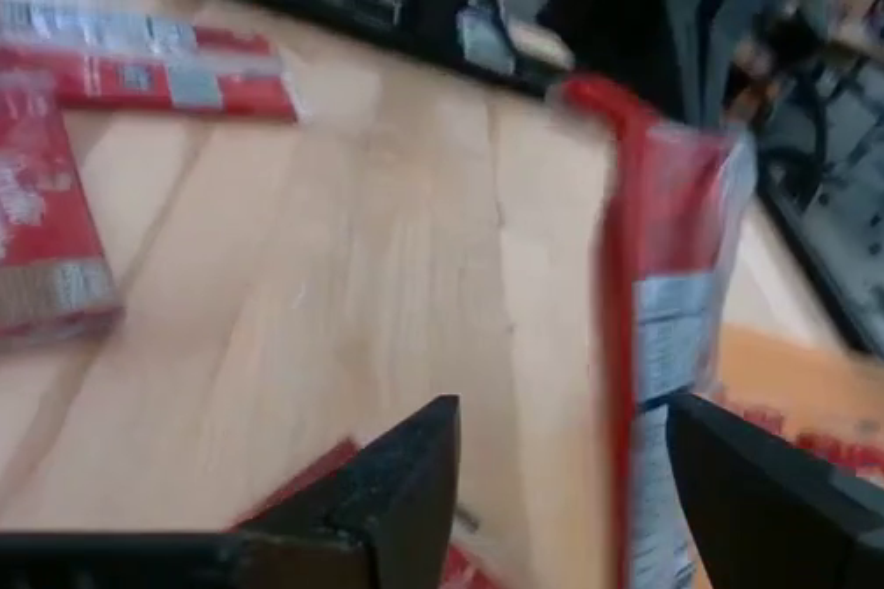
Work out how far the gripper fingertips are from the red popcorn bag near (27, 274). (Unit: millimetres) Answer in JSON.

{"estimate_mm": 237}

